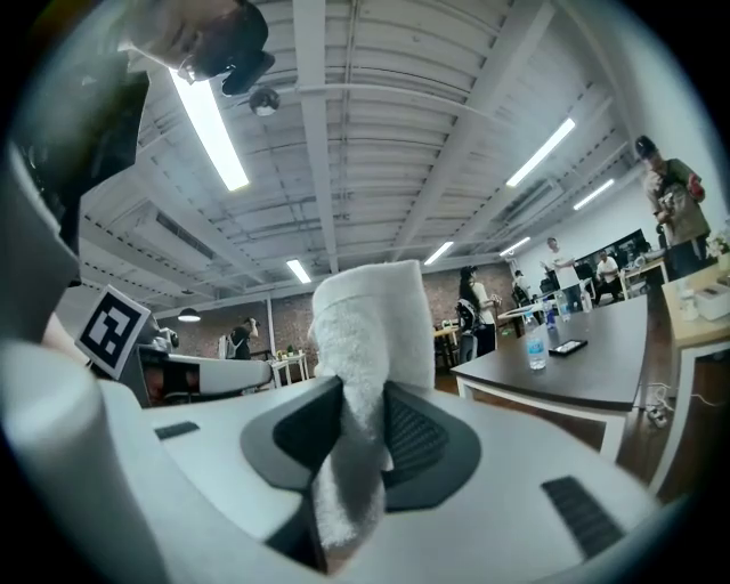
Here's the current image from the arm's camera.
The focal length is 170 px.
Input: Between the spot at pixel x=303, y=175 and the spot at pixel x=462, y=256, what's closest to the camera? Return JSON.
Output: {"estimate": "spot at pixel x=303, y=175"}
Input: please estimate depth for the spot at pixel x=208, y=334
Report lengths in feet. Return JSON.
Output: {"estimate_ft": 13}
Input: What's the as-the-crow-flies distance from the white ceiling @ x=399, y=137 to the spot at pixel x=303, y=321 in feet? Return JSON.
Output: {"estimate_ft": 14}
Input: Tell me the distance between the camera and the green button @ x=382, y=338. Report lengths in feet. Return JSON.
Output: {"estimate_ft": null}
